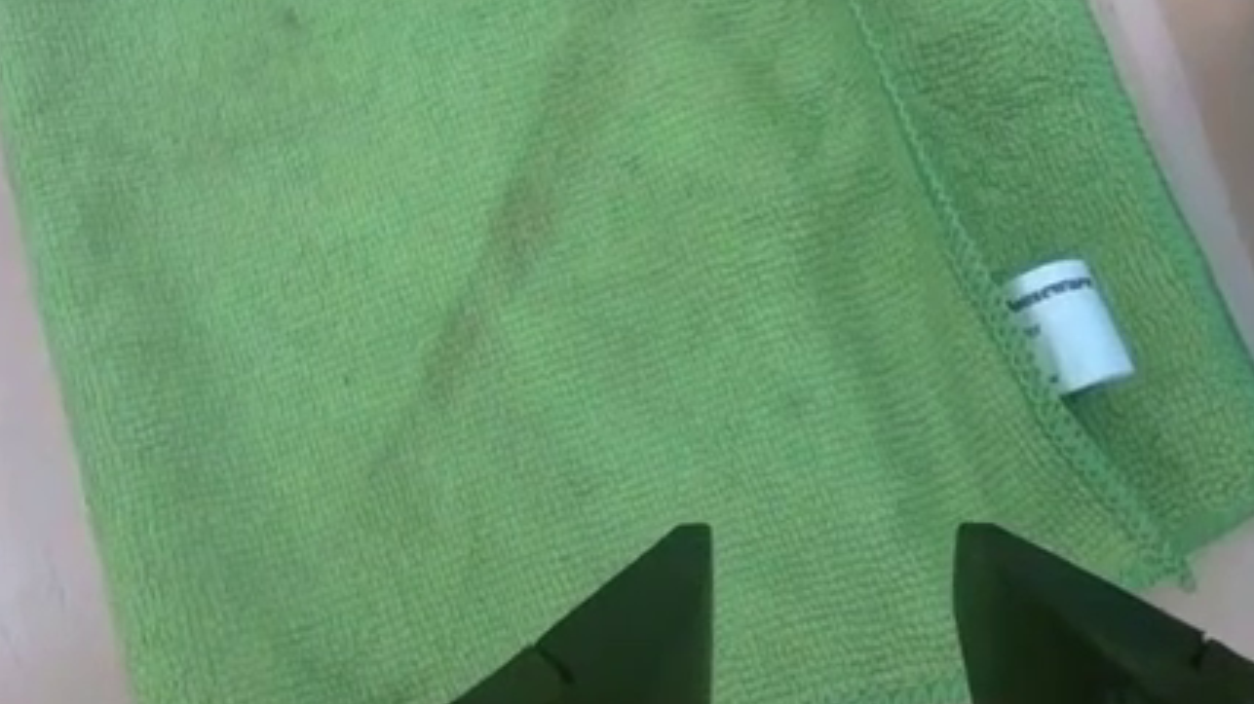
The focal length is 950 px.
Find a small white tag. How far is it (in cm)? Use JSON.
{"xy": [1053, 302], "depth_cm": 16.2}
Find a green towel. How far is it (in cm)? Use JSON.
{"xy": [548, 167], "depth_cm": 18.6}
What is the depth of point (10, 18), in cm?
20.3
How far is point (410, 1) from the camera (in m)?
0.194
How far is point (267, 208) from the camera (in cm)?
19.1
